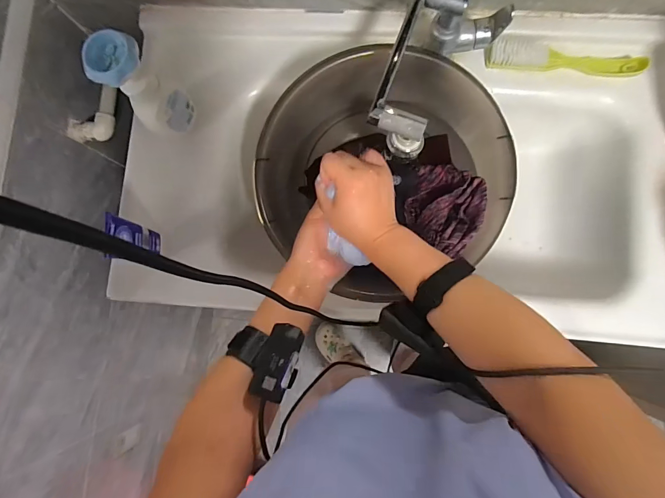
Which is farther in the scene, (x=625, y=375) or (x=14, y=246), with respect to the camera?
(x=625, y=375)

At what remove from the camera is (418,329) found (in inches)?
15.06

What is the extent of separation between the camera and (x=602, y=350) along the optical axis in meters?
0.803

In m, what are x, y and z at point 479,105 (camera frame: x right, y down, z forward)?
(0.220, -0.214, 0.558)

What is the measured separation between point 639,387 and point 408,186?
2.064 feet

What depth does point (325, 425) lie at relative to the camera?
0.343 m

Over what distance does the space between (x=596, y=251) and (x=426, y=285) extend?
42.6 centimetres

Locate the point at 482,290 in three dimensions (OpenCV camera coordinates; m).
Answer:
(0.135, 0.037, 0.338)

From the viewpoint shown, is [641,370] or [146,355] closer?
[641,370]

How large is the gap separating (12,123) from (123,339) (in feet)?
1.779

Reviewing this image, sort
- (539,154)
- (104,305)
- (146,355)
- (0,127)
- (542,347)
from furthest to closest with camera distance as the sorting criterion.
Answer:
(146,355) → (104,305) → (539,154) → (0,127) → (542,347)

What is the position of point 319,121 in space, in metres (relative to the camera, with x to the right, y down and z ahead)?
(-0.022, -0.216, 0.632)

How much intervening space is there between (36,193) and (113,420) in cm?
58.5

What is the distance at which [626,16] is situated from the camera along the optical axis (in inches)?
22.42

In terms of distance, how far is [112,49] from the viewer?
48.5 centimetres

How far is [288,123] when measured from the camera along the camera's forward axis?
552 millimetres

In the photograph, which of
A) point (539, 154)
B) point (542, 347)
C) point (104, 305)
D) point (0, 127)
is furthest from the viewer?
point (104, 305)

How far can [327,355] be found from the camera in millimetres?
1368

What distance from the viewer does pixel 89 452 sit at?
0.848 m

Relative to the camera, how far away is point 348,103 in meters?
0.651

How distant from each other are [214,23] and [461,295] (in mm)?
630

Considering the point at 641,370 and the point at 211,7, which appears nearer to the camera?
the point at 211,7

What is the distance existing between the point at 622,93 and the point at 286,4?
0.569 m
